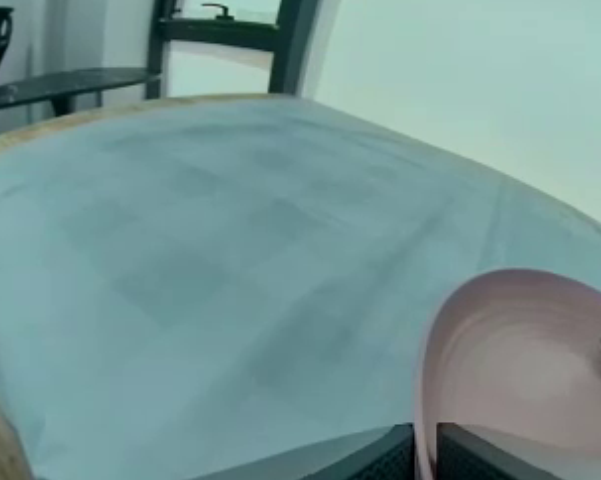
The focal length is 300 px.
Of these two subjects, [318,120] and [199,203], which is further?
[318,120]

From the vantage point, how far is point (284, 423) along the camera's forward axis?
10.8cm

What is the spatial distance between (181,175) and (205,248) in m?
0.119

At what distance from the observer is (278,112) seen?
0.593 meters

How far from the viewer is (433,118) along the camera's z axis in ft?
2.906

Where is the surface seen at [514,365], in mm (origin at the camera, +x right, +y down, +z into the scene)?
(108, 67, 120)

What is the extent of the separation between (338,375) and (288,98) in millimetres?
782

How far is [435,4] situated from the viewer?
29.97 inches

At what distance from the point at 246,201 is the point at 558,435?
0.876ft

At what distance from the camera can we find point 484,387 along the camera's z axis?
114 millimetres

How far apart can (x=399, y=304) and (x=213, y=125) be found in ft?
1.266

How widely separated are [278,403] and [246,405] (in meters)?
0.012

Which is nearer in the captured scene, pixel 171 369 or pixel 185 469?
pixel 185 469

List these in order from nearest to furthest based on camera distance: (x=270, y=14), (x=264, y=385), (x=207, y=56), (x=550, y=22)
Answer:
(x=264, y=385), (x=550, y=22), (x=270, y=14), (x=207, y=56)

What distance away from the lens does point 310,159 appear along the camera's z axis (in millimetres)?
375

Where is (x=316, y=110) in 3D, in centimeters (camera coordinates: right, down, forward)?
(2.3, -30.0, 69.8)

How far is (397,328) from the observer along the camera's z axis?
0.503 feet

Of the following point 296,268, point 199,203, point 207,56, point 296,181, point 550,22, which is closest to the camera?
point 296,268

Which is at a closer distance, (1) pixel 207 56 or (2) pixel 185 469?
(2) pixel 185 469

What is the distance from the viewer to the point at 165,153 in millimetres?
329

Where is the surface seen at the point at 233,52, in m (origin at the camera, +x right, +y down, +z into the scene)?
(-0.345, -0.818, 1.321)

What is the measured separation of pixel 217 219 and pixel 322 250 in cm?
8.0

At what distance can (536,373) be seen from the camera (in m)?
0.115
